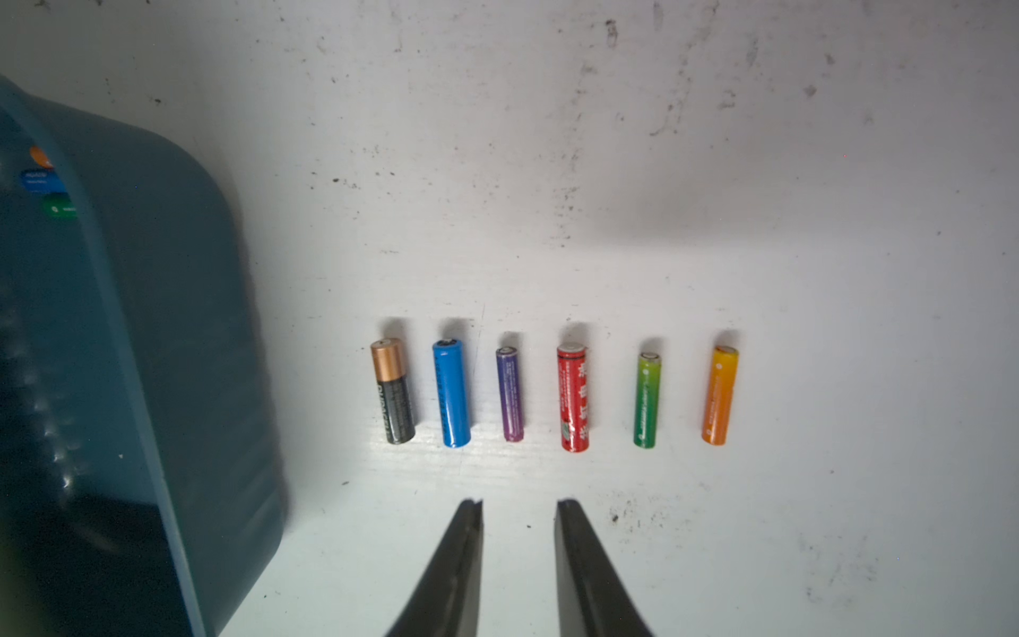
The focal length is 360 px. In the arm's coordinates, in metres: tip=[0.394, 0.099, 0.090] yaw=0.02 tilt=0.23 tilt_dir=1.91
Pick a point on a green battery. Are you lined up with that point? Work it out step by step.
Green battery: pixel (649, 363)
Going straight down, the gripper lands at: (524, 387)
Gap right in the picture: about 0.056 m
Gap up in the picture: about 0.015 m
Picture right, in the arm's axes = (cos(yaw), sin(yaw)) = (cos(0.02), sin(0.02)) = (1.000, 0.020)
Picture up, in the arm's axes = (-sin(yaw), cos(yaw)) = (-0.020, 1.000)
Move = gap right * picture right + gap up * picture up = 0.056 * (1.000, 0.020) + 0.015 * (-0.020, 1.000) = (0.056, 0.016) m
New position = tip + move = (0.394, 0.099) + (0.056, 0.016) = (0.450, 0.115) m
Distance to move = sqrt(0.056^2 + 0.016^2) = 0.058 m
Lined up (within 0.02 m)? 0.058 >= 0.02, so no
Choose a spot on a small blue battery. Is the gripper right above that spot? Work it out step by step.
Small blue battery: pixel (447, 350)
Going straight down, the gripper lands at: (524, 387)
Gap right in the picture: about -0.035 m
Gap up in the picture: about 0.019 m
Picture right, in the arm's axes = (cos(yaw), sin(yaw)) = (cos(0.02), sin(0.02)) = (1.000, 0.020)
Picture up, in the arm's axes = (-sin(yaw), cos(yaw)) = (-0.020, 1.000)
Move = gap right * picture right + gap up * picture up = -0.035 * (1.000, 0.020) + 0.019 * (-0.020, 1.000) = (-0.035, 0.018) m
New position = tip + move = (0.394, 0.099) + (-0.035, 0.018) = (0.359, 0.117) m
Distance to move = sqrt((-0.035)^2 + 0.018^2) = 0.039 m
Lined up (within 0.02 m)? 0.039 >= 0.02, so no
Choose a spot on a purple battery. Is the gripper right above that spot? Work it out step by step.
Purple battery: pixel (507, 361)
Going straight down, the gripper lands at: (524, 387)
Gap right in the picture: about -0.008 m
Gap up in the picture: about 0.013 m
Picture right, in the arm's axes = (cos(yaw), sin(yaw)) = (cos(0.02), sin(0.02)) = (1.000, 0.020)
Picture up, in the arm's axes = (-sin(yaw), cos(yaw)) = (-0.020, 1.000)
Move = gap right * picture right + gap up * picture up = -0.008 * (1.000, 0.020) + 0.013 * (-0.020, 1.000) = (-0.008, 0.013) m
New position = tip + move = (0.394, 0.099) + (-0.008, 0.013) = (0.386, 0.112) m
Distance to move = sqrt((-0.008)^2 + 0.013^2) = 0.015 m
Lined up (within 0.02 m)? 0.015 < 0.02, so yes
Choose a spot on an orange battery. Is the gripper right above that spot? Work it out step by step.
Orange battery: pixel (727, 356)
Going straight down, the gripper lands at: (524, 387)
Gap right in the picture: about 0.089 m
Gap up in the picture: about 0.018 m
Picture right, in the arm's axes = (cos(yaw), sin(yaw)) = (cos(0.02), sin(0.02)) = (1.000, 0.020)
Picture up, in the arm's axes = (-sin(yaw), cos(yaw)) = (-0.020, 1.000)
Move = gap right * picture right + gap up * picture up = 0.089 * (1.000, 0.020) + 0.018 * (-0.020, 1.000) = (0.089, 0.020) m
New position = tip + move = (0.394, 0.099) + (0.089, 0.020) = (0.483, 0.119) m
Distance to move = sqrt(0.089^2 + 0.020^2) = 0.091 m
Lined up (within 0.02 m)? 0.091 >= 0.02, so no
